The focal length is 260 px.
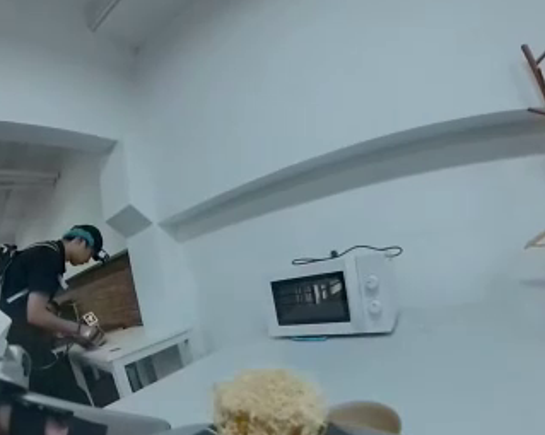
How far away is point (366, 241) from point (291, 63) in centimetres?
98.3

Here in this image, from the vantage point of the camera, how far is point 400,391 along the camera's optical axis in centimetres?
35.6

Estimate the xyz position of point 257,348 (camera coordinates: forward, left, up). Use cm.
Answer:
(77.3, 5.2, -43.1)

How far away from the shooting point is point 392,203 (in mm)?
1152

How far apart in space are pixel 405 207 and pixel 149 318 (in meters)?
1.784

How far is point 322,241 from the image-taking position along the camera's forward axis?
1.299m

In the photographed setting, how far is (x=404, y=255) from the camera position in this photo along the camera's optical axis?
109.4cm

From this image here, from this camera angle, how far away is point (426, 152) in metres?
1.100

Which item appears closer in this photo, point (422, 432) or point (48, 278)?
point (422, 432)

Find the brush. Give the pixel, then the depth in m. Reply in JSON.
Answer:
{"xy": [270, 422], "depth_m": 0.077}

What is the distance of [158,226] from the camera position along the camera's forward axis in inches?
68.51

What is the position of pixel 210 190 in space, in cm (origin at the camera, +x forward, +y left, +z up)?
(151.9, 35.3, 16.6)

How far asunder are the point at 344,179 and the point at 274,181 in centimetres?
37.5

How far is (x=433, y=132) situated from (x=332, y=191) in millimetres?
531

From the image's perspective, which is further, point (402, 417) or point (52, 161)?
point (52, 161)

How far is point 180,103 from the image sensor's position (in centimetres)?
173.8

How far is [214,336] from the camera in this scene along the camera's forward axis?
5.210 ft

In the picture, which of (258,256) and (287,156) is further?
(258,256)
